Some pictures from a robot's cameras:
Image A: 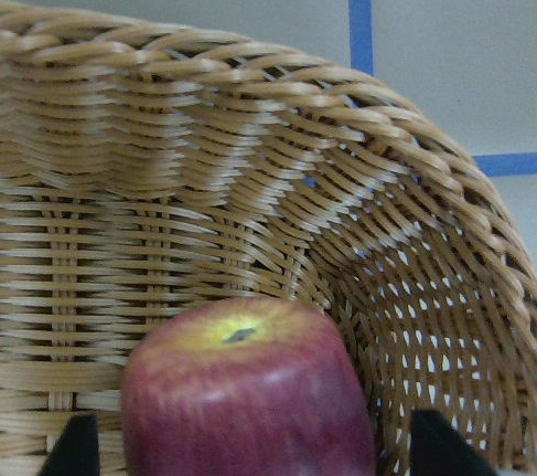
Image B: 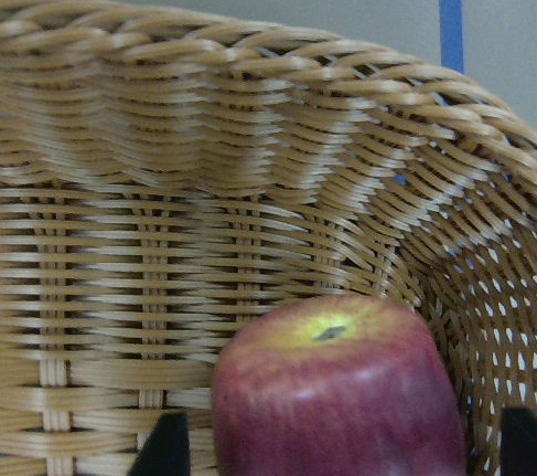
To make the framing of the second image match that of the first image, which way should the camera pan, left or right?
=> right
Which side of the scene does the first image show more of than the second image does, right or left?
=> right
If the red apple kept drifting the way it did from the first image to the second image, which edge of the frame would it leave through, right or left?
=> right
